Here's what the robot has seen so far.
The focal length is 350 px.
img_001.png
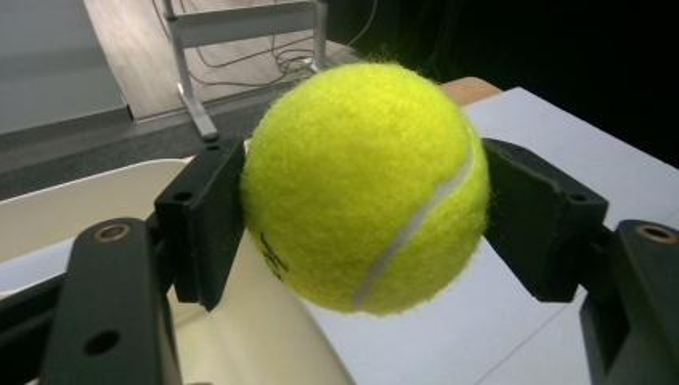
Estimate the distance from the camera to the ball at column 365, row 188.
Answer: ~8.0 cm.
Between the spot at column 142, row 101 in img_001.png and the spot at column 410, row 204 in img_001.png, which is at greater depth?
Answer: The spot at column 142, row 101 in img_001.png.
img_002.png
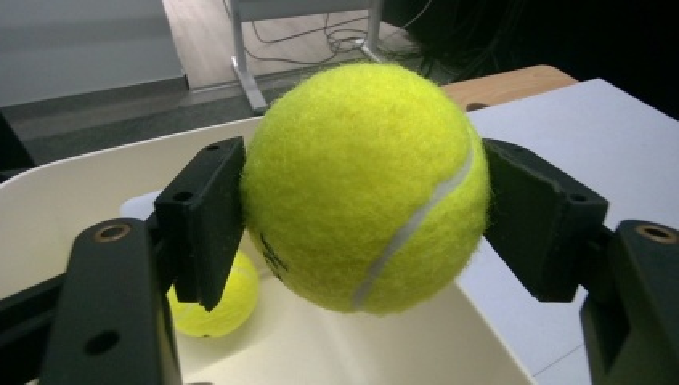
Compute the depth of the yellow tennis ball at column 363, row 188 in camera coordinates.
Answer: ~7.9 cm.
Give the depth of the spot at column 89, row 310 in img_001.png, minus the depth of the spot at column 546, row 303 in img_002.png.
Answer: -25.2 cm.
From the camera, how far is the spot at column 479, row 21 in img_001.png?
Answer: ~141.6 cm.
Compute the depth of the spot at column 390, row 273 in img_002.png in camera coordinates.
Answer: ~8.4 cm.
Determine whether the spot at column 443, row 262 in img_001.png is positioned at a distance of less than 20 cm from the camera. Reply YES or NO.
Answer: YES.
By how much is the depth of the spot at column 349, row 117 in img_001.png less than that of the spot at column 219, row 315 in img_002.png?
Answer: 15.4 cm.
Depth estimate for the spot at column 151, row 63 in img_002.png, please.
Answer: ~152.3 cm.
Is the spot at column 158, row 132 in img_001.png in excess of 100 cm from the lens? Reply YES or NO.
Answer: YES.
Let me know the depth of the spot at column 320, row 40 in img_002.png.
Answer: ~221.1 cm.
